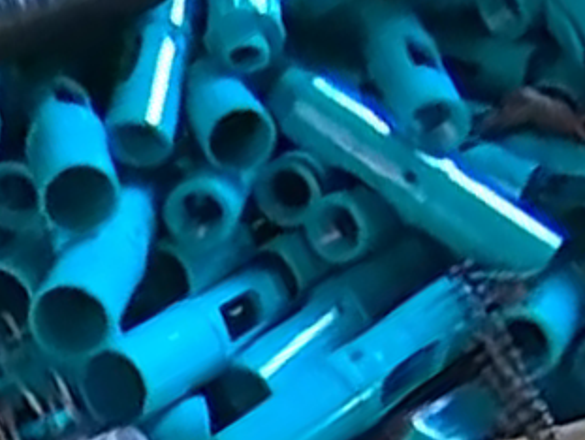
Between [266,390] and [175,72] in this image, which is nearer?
[266,390]

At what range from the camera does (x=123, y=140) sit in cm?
54.1

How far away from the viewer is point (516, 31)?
657 millimetres

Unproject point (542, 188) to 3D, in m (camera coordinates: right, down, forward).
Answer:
(0.110, -0.014, 0.602)

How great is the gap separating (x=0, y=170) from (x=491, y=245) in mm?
201

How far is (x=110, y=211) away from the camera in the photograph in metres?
0.490

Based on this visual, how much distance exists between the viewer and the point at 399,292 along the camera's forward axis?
0.573 meters

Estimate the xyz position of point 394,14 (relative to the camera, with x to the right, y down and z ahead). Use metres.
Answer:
(0.048, -0.098, 0.635)

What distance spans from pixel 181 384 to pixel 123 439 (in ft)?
0.173

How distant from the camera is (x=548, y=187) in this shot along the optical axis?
0.601 meters

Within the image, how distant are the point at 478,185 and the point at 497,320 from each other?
69mm

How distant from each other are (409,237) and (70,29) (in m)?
0.166

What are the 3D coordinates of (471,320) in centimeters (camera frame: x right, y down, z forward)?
(6.8, 3.8, 51.9)

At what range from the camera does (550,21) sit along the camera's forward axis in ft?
2.082

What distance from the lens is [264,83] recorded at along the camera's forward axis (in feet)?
1.991

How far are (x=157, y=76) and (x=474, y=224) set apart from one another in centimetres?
14.5

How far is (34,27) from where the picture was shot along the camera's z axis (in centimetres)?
53.1

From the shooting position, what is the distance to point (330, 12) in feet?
2.115

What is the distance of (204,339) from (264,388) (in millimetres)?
30
